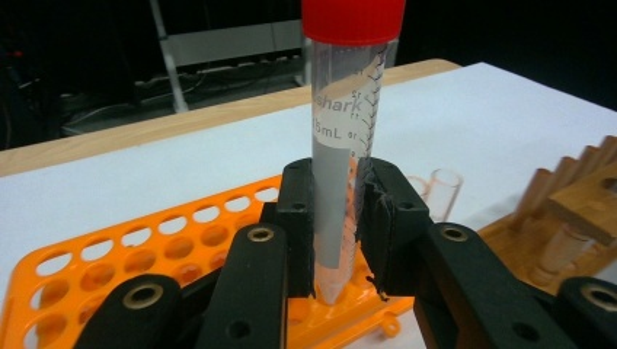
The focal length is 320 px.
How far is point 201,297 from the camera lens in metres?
0.067

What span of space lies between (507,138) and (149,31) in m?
2.024

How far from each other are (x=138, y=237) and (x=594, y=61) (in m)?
1.134

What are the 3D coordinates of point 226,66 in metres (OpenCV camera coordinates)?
(-0.562, -0.745, 2.151)

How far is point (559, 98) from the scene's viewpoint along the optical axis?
0.482m

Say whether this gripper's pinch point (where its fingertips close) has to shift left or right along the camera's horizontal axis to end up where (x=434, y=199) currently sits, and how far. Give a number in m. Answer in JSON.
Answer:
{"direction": "right", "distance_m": 0.057}

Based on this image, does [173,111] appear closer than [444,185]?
No

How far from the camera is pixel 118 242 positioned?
199mm

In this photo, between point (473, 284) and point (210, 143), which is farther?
point (210, 143)

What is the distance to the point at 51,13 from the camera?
4.574ft

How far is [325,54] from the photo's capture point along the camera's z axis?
0.060m

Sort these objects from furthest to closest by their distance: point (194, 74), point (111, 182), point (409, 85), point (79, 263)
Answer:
point (194, 74), point (409, 85), point (111, 182), point (79, 263)

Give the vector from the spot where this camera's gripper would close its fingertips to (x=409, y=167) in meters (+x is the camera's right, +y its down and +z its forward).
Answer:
(0.099, -0.015, 0.226)

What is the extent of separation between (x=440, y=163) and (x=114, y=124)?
1719 mm

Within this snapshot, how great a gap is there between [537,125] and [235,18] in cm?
183.3

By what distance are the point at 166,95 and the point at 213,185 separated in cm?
180.3

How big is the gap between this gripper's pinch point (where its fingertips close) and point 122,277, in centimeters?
14.3

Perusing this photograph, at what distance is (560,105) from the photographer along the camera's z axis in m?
0.462

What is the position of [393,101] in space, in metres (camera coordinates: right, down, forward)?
(0.125, -0.110, 0.466)

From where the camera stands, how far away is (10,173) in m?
0.350

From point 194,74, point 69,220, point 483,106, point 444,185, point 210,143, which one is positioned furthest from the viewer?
point 194,74

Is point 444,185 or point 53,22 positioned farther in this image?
point 53,22

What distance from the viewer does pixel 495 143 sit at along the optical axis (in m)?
0.382

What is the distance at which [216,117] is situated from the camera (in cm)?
45.7

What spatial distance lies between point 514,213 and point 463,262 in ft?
0.757

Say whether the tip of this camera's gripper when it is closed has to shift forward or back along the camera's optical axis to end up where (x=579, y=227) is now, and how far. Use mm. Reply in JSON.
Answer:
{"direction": "forward", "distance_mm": 57}

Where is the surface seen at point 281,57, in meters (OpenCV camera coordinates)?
(-0.196, -0.854, 2.285)
